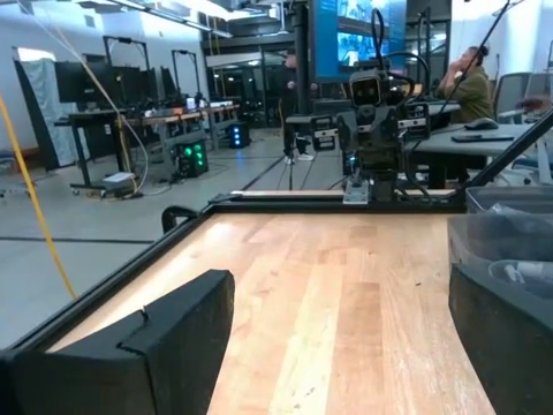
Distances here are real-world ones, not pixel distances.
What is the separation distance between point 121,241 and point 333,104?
92.70 inches

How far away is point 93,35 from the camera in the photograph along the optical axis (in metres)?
5.280

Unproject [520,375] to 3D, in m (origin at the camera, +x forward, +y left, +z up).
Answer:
(0.070, -0.049, -0.034)

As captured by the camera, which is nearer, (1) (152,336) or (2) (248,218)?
(1) (152,336)

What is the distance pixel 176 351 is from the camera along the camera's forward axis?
0.230ft

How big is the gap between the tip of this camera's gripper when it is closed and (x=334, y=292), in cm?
37.3

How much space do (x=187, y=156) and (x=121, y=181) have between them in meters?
0.882

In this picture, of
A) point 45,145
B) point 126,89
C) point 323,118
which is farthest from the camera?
point 45,145

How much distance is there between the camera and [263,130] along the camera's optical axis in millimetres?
6100

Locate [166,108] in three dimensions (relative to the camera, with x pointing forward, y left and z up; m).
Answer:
(4.989, 1.421, 1.283)

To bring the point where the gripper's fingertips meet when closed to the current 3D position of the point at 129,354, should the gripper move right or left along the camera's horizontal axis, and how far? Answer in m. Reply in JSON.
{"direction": "left", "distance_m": 0.042}

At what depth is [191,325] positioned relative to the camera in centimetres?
7.6

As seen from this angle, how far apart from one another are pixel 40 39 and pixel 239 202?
5.693m

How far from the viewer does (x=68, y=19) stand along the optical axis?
16.818 ft

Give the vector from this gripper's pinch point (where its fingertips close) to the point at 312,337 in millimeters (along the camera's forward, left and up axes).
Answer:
(278, -19, -115)

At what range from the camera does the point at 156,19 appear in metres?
5.415

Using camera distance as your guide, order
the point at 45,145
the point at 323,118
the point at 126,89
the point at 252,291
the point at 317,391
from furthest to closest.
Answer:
the point at 45,145 > the point at 126,89 > the point at 323,118 > the point at 252,291 > the point at 317,391

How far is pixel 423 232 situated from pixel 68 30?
593.1cm

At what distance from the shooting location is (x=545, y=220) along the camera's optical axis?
446 millimetres

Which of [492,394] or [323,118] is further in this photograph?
[323,118]

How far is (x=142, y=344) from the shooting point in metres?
0.063

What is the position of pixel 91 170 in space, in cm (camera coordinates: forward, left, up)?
(524.5, 249.0, 50.6)

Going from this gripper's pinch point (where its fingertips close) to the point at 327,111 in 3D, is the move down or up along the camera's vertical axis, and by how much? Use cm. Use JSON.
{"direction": "up", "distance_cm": 36.2}

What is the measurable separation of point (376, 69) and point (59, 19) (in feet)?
19.216

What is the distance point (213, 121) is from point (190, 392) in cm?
595.8

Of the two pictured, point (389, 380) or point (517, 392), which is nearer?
point (517, 392)

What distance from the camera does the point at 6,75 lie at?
5025 mm
